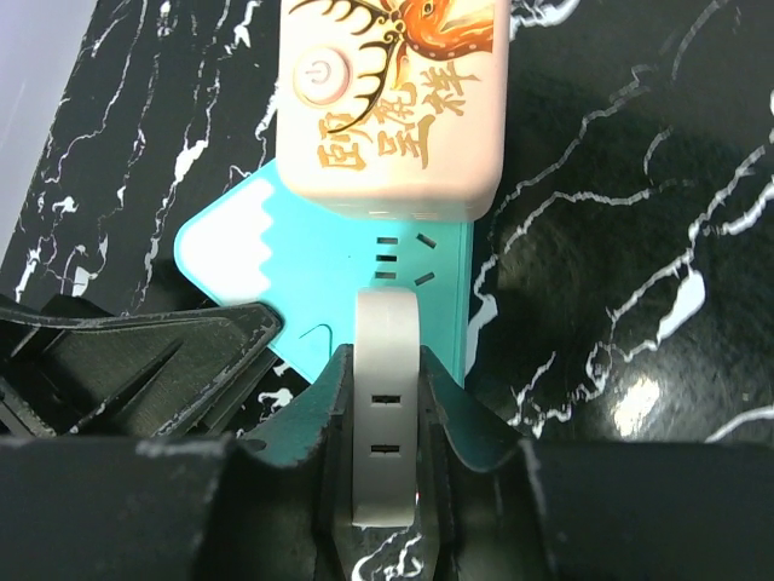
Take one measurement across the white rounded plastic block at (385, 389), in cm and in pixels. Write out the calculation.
Physical size ~ 6.1 cm
Opposite edges: (384, 527), (387, 288)
Apparent size = sqrt((387 - 384)**2 + (527 - 288)**2) = 239 px
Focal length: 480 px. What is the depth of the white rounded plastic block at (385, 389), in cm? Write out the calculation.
Distance from the camera = focal length * physical size / apparent size = 480 * 6.1 / 239 = 12.3 cm
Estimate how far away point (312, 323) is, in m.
0.177
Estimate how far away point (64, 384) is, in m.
0.172
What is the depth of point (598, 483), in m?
0.032
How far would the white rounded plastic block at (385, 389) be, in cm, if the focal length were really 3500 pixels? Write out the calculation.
Distance from the camera = focal length * physical size / apparent size = 3500 * 6.1 / 239 = 89.3 cm
